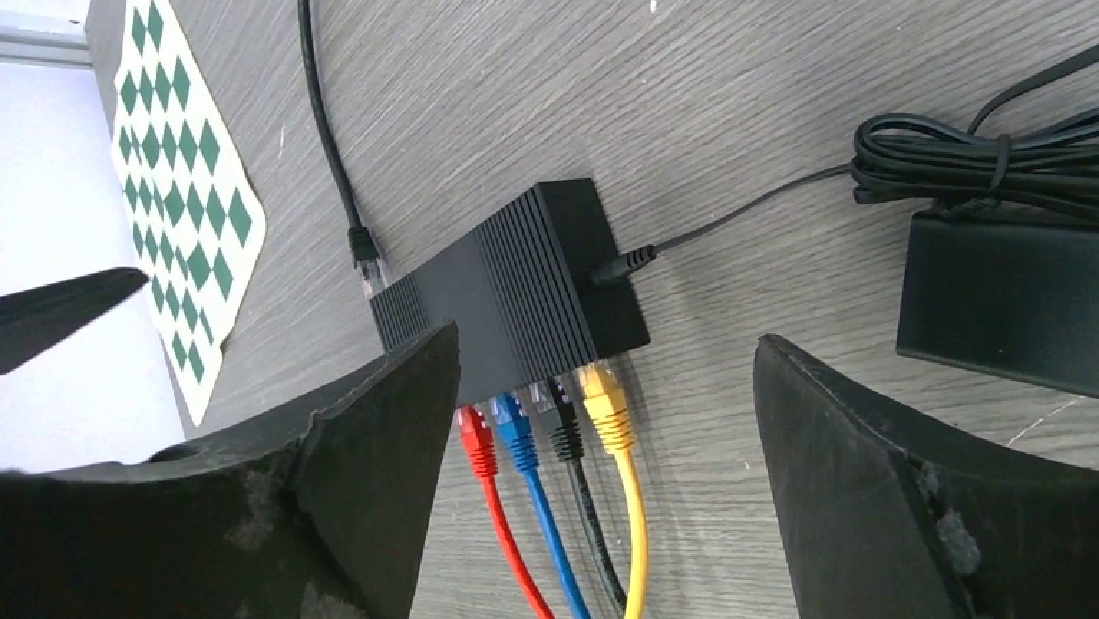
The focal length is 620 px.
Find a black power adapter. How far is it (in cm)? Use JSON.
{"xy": [1040, 303], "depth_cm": 12.6}
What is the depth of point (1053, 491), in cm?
4.8
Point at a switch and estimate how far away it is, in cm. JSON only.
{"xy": [502, 296], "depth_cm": 23.8}
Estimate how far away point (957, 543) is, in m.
0.061
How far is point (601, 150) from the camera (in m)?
0.231
